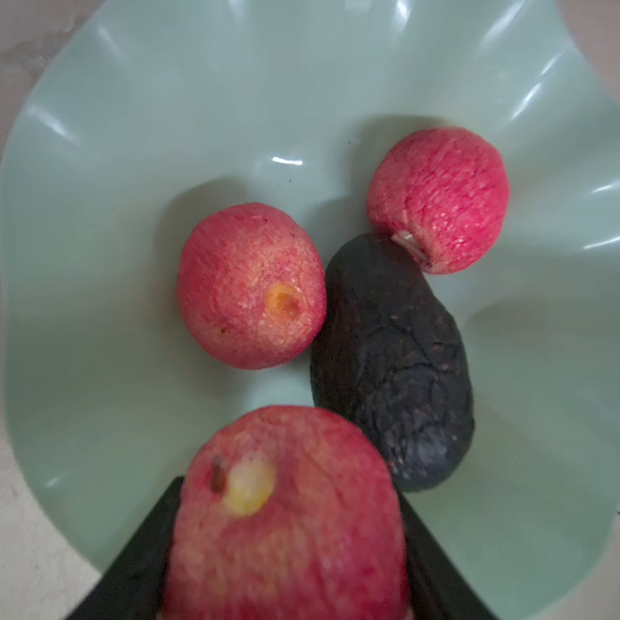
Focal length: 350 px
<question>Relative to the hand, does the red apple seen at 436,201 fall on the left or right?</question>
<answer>Right</answer>
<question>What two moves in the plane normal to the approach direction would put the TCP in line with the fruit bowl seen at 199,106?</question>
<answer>Left 0.027 metres / up 0.090 metres</answer>
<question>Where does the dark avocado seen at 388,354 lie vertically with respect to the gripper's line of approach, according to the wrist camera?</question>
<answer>Up 0.021 metres</answer>
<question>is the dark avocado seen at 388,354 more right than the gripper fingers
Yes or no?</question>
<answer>Yes</answer>
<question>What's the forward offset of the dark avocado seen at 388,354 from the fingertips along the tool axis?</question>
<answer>0.034 metres</answer>
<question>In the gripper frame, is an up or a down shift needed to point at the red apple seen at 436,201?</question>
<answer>Up</answer>
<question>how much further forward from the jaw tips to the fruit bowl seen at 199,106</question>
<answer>0.078 metres</answer>
